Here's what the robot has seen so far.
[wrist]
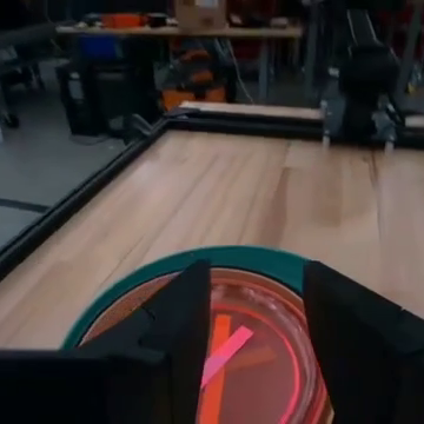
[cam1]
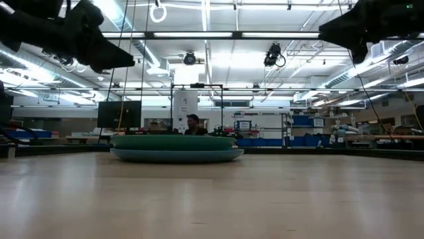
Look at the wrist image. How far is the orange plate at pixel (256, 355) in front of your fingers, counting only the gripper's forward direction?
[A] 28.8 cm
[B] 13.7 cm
B
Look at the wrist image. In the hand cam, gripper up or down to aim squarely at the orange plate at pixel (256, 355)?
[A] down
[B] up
A
